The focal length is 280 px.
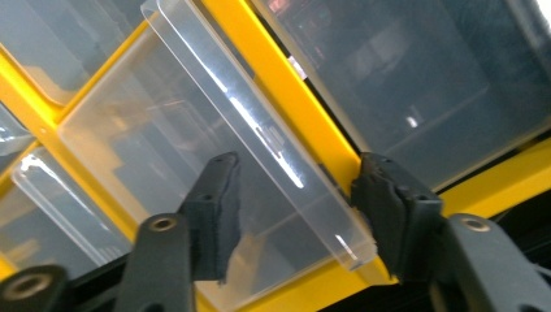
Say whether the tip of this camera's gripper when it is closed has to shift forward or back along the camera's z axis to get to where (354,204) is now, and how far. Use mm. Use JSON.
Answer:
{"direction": "back", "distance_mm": 23}

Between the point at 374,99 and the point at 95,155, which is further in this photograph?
the point at 95,155

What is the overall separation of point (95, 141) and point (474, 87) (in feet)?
0.493

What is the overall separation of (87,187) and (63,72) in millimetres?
50

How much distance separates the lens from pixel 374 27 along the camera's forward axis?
3.80 inches

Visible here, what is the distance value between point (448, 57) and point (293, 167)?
0.065m

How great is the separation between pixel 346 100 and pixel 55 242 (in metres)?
0.161

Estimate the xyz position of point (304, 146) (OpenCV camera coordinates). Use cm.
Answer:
(1.1, -0.4, 10.5)

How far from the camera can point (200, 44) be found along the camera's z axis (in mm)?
97

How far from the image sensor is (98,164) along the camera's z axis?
0.124 m

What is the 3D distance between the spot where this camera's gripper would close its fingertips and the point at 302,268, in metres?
0.043

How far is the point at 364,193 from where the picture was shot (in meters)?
0.086

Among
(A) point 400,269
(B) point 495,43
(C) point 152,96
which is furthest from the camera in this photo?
(C) point 152,96

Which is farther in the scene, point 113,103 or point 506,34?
point 113,103

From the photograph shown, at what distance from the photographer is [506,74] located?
0.310 feet

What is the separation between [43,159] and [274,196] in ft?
0.349

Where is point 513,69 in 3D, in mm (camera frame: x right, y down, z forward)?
(80, -29, 94)

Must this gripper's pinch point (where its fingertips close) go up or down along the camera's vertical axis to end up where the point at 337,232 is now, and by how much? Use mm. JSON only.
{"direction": "down", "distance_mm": 19}

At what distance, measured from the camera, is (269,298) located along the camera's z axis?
12.7cm

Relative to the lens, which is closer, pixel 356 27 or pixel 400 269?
pixel 400 269

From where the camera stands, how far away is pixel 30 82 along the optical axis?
0.120 metres

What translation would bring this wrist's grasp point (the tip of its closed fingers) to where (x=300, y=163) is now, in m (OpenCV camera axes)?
(0.001, -0.004, -0.010)

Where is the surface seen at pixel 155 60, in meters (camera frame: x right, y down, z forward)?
(-0.046, -0.037, 0.108)

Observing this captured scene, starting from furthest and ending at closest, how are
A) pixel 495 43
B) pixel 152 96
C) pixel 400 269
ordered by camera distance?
pixel 152 96
pixel 495 43
pixel 400 269

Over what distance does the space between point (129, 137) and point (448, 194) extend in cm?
12.7

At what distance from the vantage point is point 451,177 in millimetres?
103

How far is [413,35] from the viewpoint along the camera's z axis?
9.5 centimetres
